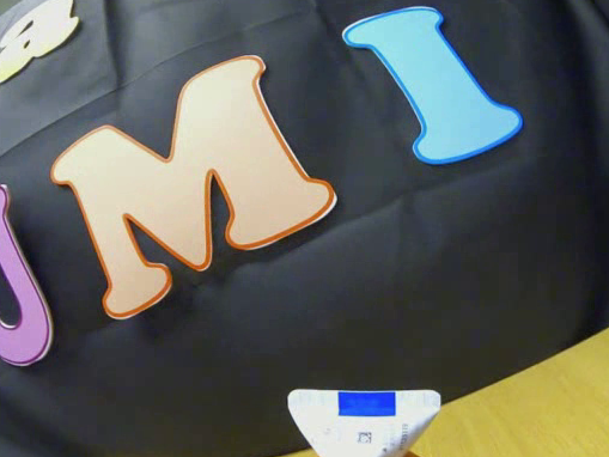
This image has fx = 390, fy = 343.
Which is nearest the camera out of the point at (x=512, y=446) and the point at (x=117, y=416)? the point at (x=512, y=446)
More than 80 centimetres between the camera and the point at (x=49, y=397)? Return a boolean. false
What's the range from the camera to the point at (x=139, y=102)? 53.9 centimetres
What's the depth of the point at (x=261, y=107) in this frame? 51.8 centimetres
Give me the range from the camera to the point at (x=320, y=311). 49.6 centimetres
